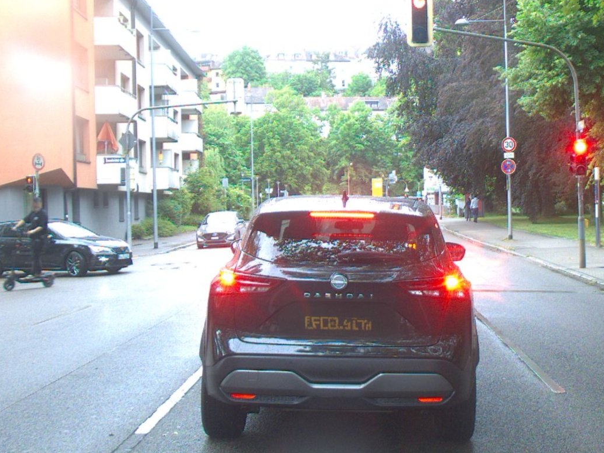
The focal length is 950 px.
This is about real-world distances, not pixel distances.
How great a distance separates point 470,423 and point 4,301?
1429cm

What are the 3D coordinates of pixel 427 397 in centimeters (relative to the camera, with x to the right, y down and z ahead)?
(75, 98, 567)

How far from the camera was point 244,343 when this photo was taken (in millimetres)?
5843

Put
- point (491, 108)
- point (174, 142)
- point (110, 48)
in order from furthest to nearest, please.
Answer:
point (174, 142)
point (491, 108)
point (110, 48)

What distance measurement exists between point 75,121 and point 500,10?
24.2 m

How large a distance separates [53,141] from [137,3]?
639 inches

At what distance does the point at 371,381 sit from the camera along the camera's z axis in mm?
5708

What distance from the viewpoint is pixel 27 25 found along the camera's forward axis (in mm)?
34717

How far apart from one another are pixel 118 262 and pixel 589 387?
18416 mm

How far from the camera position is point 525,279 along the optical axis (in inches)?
804

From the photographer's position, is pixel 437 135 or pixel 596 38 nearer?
pixel 596 38

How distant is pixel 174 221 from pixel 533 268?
33.2m

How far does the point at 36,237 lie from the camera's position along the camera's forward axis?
21165 mm

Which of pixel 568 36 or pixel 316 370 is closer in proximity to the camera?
pixel 316 370

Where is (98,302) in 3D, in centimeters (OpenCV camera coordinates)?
(-361, 128, 1726)

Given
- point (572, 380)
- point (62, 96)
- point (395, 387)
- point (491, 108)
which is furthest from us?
point (491, 108)

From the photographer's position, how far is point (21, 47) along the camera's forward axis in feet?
114

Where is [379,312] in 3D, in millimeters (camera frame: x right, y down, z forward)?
(472, 493, 5704)

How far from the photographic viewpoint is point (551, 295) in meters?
17.0

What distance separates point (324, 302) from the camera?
5.71 metres

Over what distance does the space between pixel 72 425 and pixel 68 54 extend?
30550 mm

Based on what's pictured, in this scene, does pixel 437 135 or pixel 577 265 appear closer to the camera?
pixel 577 265

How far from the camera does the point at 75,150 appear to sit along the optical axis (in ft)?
120
